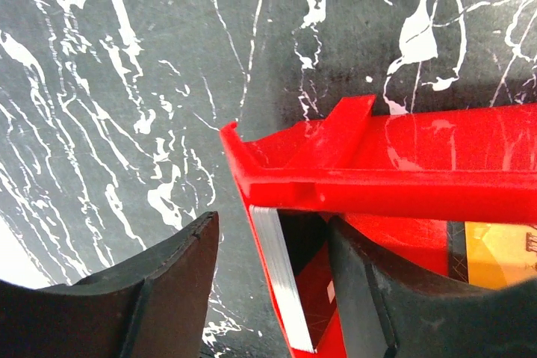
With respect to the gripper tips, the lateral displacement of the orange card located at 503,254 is 11 centimeters to the right.
